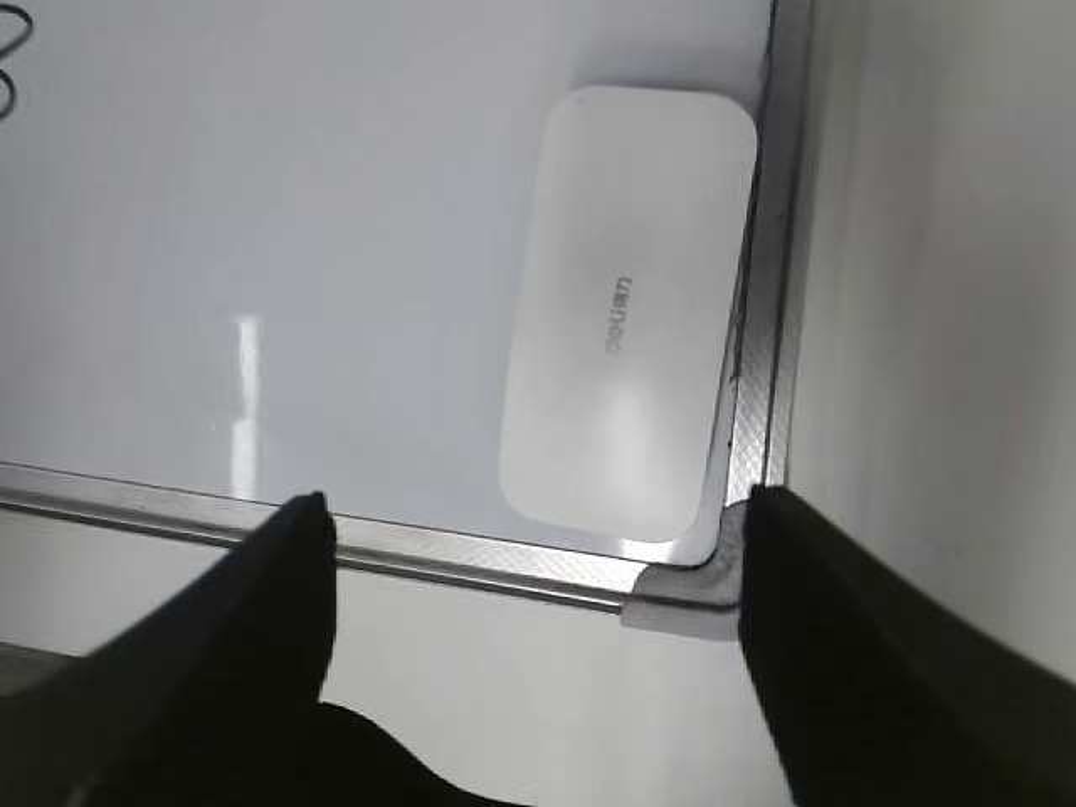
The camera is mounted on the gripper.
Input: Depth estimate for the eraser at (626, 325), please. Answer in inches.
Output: The estimated depth of the eraser at (626, 325) from the camera is 9.7in.
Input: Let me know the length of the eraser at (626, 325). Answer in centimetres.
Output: The longest visible dimension of the eraser at (626, 325) is 13.6cm.
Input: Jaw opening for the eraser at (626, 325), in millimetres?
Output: The span of the eraser at (626, 325) from edge to edge is 64mm.
